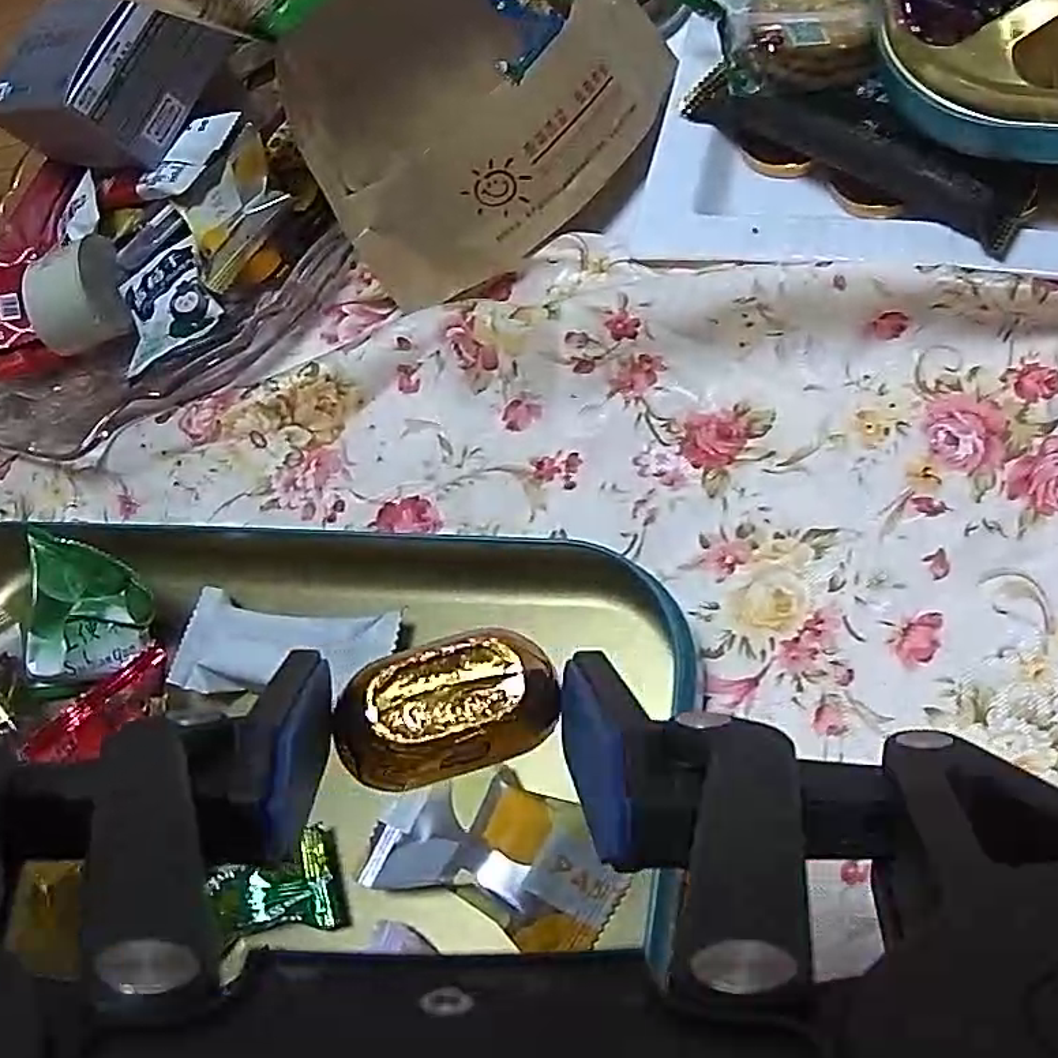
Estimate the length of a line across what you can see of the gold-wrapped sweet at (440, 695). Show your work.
True size: about 1.9 cm
Edges: (425, 646), (466, 776)
Apparent size = sqrt((466 - 425)^2 + (776 - 646)^2) = 136 px
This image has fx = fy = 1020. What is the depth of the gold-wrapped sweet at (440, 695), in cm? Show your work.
Distance = focal length * true size / apparent size = 1020 * 1.9 / 136 = 14.2 cm
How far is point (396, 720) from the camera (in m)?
0.136
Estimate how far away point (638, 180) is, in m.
0.375
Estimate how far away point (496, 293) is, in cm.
37.5
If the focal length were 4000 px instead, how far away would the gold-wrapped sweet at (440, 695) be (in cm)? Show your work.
Distance = focal length * true size / apparent size = 4000 * 1.9 / 136 = 55.9 cm
